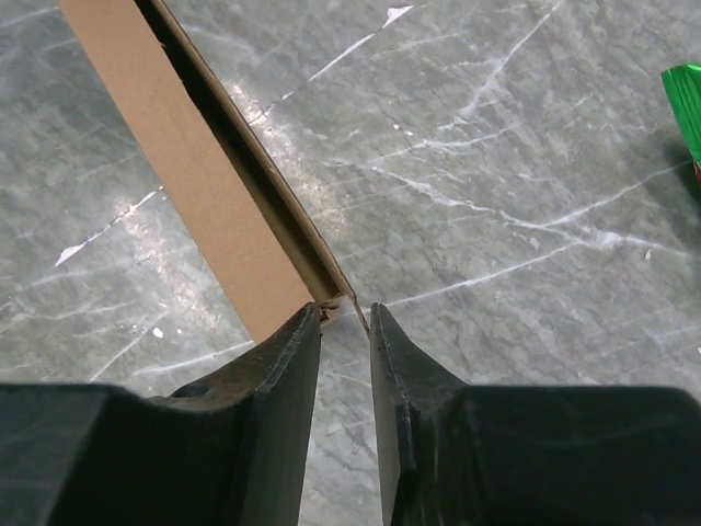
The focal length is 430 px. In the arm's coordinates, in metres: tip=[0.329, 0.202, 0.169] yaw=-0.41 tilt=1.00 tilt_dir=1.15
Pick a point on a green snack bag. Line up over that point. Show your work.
Green snack bag: at (682, 79)
Going straight down, the gripper lands at: (350, 315)
Gap right in the image ≈ 0.193 m
Gap up in the image ≈ 0.134 m
Image right, in the arm's axes = (cos(yaw), sin(yaw)) = (cos(-0.41), sin(-0.41)) = (0.917, -0.399)
Image up, in the arm's axes = (-sin(yaw), cos(yaw)) = (0.399, 0.917)
Move = gap right * image right + gap up * image up = 0.193 * (0.917, -0.399) + 0.134 * (0.399, 0.917) = (0.230, 0.046) m
Target = tip + move = (0.329, 0.202) + (0.230, 0.046) = (0.559, 0.248) m
Distance to move = sqrt(0.230^2 + 0.046^2) = 0.235 m
Lined up before moving (within 0.02 m)? 0.235 >= 0.02, so no
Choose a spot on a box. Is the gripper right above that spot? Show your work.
Box: at (264, 249)
Going straight down, the gripper lands at: (350, 315)
Gap right in the image ≈ -0.030 m
Gap up in the image ≈ 0.023 m
Image right, in the arm's axes = (cos(yaw), sin(yaw)) = (cos(-0.41), sin(-0.41)) = (0.917, -0.399)
Image up, in the arm's axes = (-sin(yaw), cos(yaw)) = (0.399, 0.917)
Move = gap right * image right + gap up * image up = -0.030 * (0.917, -0.399) + 0.023 * (0.399, 0.917) = (-0.018, 0.033) m
Target = tip + move = (0.329, 0.202) + (-0.018, 0.033) = (0.311, 0.235) m
Distance to move = sqrt((-0.018)^2 + 0.033^2) = 0.038 m
Lined up (within 0.02 m)? 0.038 >= 0.02, so no
